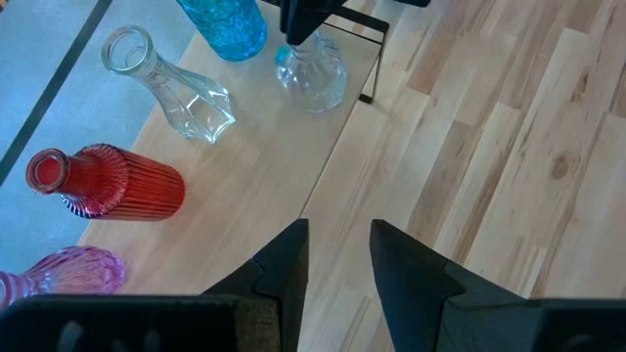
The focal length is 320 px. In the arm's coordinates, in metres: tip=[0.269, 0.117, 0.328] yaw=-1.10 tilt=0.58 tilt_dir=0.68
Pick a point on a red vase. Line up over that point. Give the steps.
Red vase: pixel (109, 181)
Spot straight below the gripper: (355, 244)
Offset right in the picture ≈ -0.177 m
Offset up in the picture ≈ 0.043 m
Picture right, in the arm's axes = (cos(yaw), sin(yaw)) = (cos(-1.10), sin(-1.10)) = (0.454, -0.891)
Picture up, in the arm's axes = (-sin(yaw), cos(yaw)) = (0.891, 0.454)
Move = offset right × picture right + offset up × picture up = -0.177 × (0.454, -0.891) + 0.043 × (0.891, 0.454) = (-0.042, 0.177) m
Target = tip + move = (0.269, 0.117) + (-0.042, 0.177) = (0.227, 0.294) m
Distance to move = √((-0.042)² + 0.177²) = 0.182 m
Lined up before the move (within 0.02 m)? 0.182 ≥ 0.02, so no
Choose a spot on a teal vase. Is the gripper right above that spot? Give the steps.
Teal vase: pixel (230, 24)
Spot straight below the gripper: (355, 244)
Offset right in the picture ≈ -0.106 m
Offset up in the picture ≈ 0.193 m
Picture right, in the arm's axes = (cos(yaw), sin(yaw)) = (cos(-1.10), sin(-1.10)) = (0.454, -0.891)
Picture up, in the arm's axes = (-sin(yaw), cos(yaw)) = (0.891, 0.454)
Move = offset right × picture right + offset up × picture up = -0.106 × (0.454, -0.891) + 0.193 × (0.891, 0.454) = (0.124, 0.182) m
Target = tip + move = (0.269, 0.117) + (0.124, 0.182) = (0.393, 0.299) m
Distance to move = √(0.124² + 0.182²) = 0.220 m
Lined up (within 0.02 m)? 0.220 ≥ 0.02, so no
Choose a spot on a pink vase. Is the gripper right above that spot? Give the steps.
Pink vase: pixel (59, 274)
Spot straight below the gripper: (355, 244)
Offset right in the picture ≈ -0.229 m
Offset up in the picture ≈ -0.026 m
Picture right, in the arm's axes = (cos(yaw), sin(yaw)) = (cos(-1.10), sin(-1.10)) = (0.454, -0.891)
Picture up, in the arm's axes = (-sin(yaw), cos(yaw)) = (0.891, 0.454)
Move = offset right × picture right + offset up × picture up = -0.229 × (0.454, -0.891) + (-0.026) × (0.891, 0.454) = (-0.127, 0.192) m
Target = tip + move = (0.269, 0.117) + (-0.127, 0.192) = (0.142, 0.309) m
Distance to move = √((-0.127)² + 0.192²) = 0.230 m
Lined up (within 0.02 m)? 0.230 ≥ 0.02, so no
